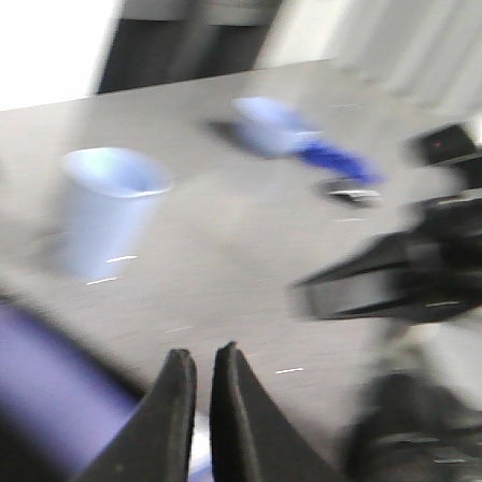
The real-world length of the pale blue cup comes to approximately 126 mm.
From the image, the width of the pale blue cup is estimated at 83 mm.
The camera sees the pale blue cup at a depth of 464 mm.
